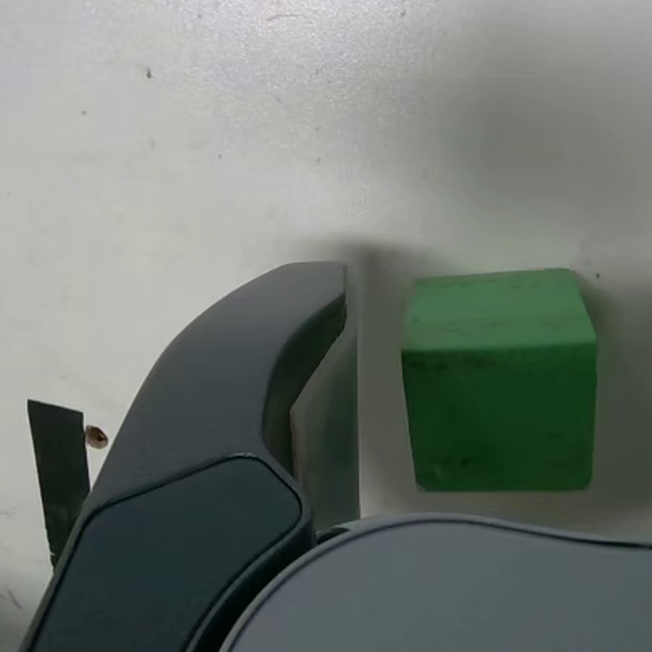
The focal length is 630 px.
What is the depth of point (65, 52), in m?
0.151
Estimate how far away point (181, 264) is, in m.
0.174
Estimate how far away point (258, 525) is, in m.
0.068
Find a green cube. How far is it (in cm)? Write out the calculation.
Location: (499, 380)
Opposite edges: (405, 382), (596, 379)
Size in the image = √((596 − 405)² + (382 − 379)²) = 191 px
True size ≈ 3.7 cm
Distance from the camera = focal length × true size / size in the image = 630 × 3.7 / 191 = 12.2 cm
